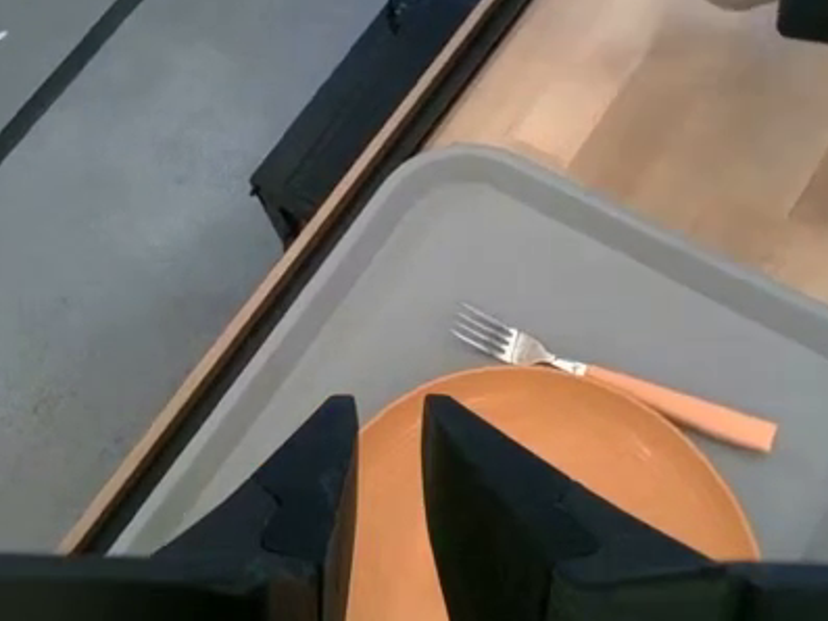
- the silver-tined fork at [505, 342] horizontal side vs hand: right
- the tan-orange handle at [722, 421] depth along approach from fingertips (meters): 0.266
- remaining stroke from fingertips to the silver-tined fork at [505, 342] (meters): 0.331
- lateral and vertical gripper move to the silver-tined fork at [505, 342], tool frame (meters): right by 0.113, down by 0.122
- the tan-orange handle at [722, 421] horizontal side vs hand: right
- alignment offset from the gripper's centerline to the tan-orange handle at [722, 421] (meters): right by 0.233, down by 0.147
